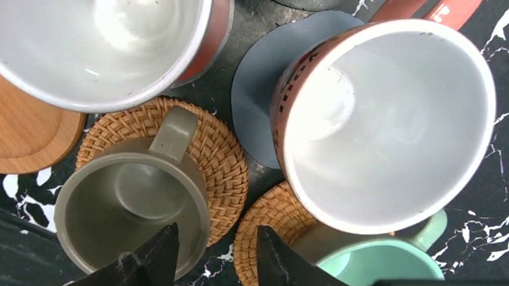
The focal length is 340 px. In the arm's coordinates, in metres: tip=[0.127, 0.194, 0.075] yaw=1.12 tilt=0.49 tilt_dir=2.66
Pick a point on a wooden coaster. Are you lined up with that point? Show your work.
Wooden coaster: at (10, 134)
Spot straight below the gripper: (217, 186)
Offset right in the image ≈ -0.111 m
Offset up in the image ≈ 0.034 m
Image right, in the arm's axes = (cos(yaw), sin(yaw)) = (cos(1.12), sin(1.12)) = (0.436, 0.900)
Image up, in the arm's axes = (-sin(yaw), cos(yaw)) = (-0.900, 0.436)
Move = offset right * image right + offset up * image up = -0.111 * (0.436, 0.900) + 0.034 * (-0.900, 0.436) = (-0.079, -0.085) m
New position = tip + move = (0.127, 0.194) + (-0.079, -0.085) = (0.048, 0.109) m
Length of the move = sqrt((-0.079)^2 + (-0.085)^2) = 0.116 m
Lined up (within 0.02 m)? 0.116 >= 0.02, so no
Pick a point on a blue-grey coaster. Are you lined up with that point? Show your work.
Blue-grey coaster: at (290, 41)
Spot straight below the gripper: (217, 186)
Offset right in the image ≈ 0.039 m
Offset up in the image ≈ 0.079 m
Image right, in the arm's axes = (cos(yaw), sin(yaw)) = (cos(1.12), sin(1.12)) = (0.436, 0.900)
Image up, in the arm's axes = (-sin(yaw), cos(yaw)) = (-0.900, 0.436)
Move = offset right * image right + offset up * image up = 0.039 * (0.436, 0.900) + 0.079 * (-0.900, 0.436) = (-0.054, 0.070) m
New position = tip + move = (0.127, 0.194) + (-0.054, 0.070) = (0.073, 0.264) m
Length of the move = sqrt((-0.054)^2 + 0.070^2) = 0.088 m
Lined up (within 0.02 m)? 0.088 >= 0.02, so no
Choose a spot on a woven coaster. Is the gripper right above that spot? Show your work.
Woven coaster: at (215, 150)
Spot straight below the gripper: (217, 186)
Offset right in the image ≈ -0.001 m
Offset up in the image ≈ 0.023 m
Image right, in the arm's axes = (cos(yaw), sin(yaw)) = (cos(1.12), sin(1.12)) = (0.436, 0.900)
Image up, in the arm's axes = (-sin(yaw), cos(yaw)) = (-0.900, 0.436)
Move = offset right * image right + offset up * image up = -0.001 * (0.436, 0.900) + 0.023 * (-0.900, 0.436) = (-0.021, 0.009) m
New position = tip + move = (0.127, 0.194) + (-0.021, 0.009) = (0.106, 0.203) m
Length of the move = sqrt((-0.021)^2 + 0.009^2) = 0.023 m
Lined up (within 0.02 m)? 0.023 >= 0.02, so no
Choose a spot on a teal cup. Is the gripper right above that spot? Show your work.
Teal cup: at (361, 259)
Spot straight below the gripper: (217, 186)
Offset right in the image ≈ 0.090 m
Offset up in the image ≈ -0.046 m
Image right, in the arm's axes = (cos(yaw), sin(yaw)) = (cos(1.12), sin(1.12)) = (0.436, 0.900)
Image up, in the arm's axes = (-sin(yaw), cos(yaw)) = (-0.900, 0.436)
Move = offset right * image right + offset up * image up = 0.090 * (0.436, 0.900) + (-0.046) * (-0.900, 0.436) = (0.081, 0.061) m
New position = tip + move = (0.127, 0.194) + (0.081, 0.061) = (0.208, 0.255) m
Length of the move = sqrt(0.081^2 + 0.061^2) = 0.101 m
Lined up (within 0.02 m)? 0.101 >= 0.02, so no
